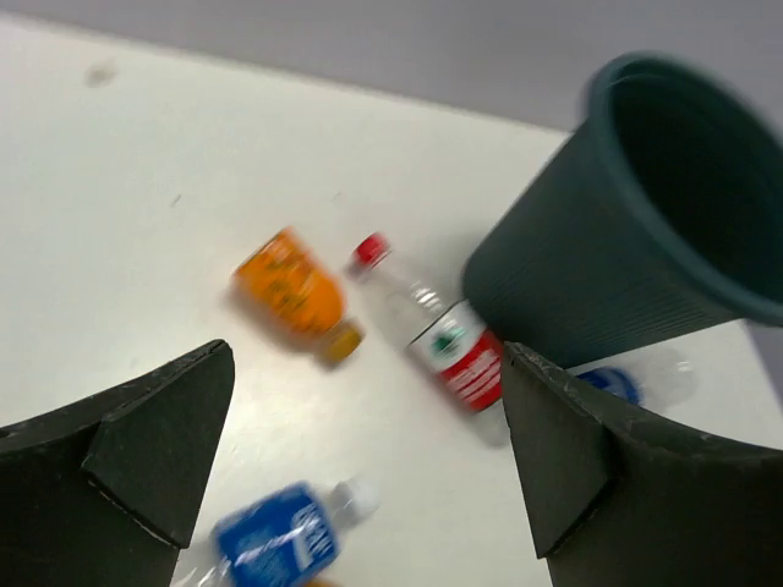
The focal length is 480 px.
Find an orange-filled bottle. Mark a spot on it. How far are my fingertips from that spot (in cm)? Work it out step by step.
Where the fingertips would meet: pixel (364, 352), depth ~ 14.9 cm
Orange-filled bottle: pixel (282, 275), depth ~ 38.1 cm
Ahead = object depth - fingertip depth = 38.1 - 14.9 = 23.2 cm
Right of the fingertips ~ -7.4 cm
Down from the fingertips ~ -3.4 cm
Straight-line distance = sqrt(ahead**2 + right**2 + down**2) = sqrt(23.2**2 + (-7.4)**2 + (-3.4)**2) = 24.6 cm
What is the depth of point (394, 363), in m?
0.460
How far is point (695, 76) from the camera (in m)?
0.394
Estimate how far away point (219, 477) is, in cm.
36.8
